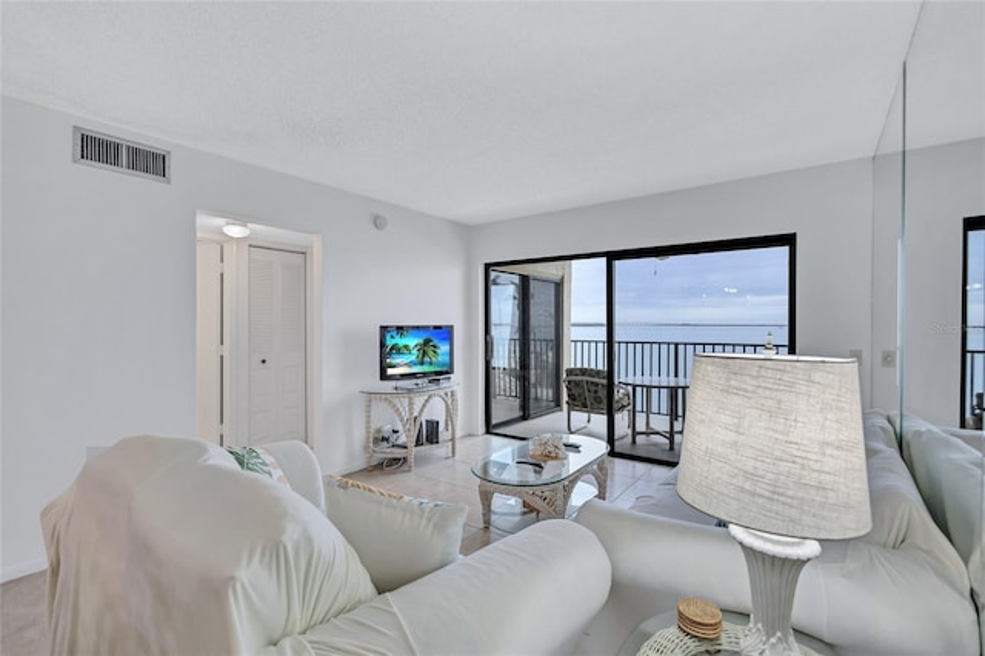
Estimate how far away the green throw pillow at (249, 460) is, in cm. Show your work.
Opposite edges: (226, 448), (272, 476)
Physical size ~ 17.0 cm
Size in the image = sqrt((272 - 226)**2 + (476 - 448)**2) = 54 px
Focal length ~ 450 px
Depth = focal length * physical size / size in the image = 450 * 17.0 / 54 = 141.7 cm
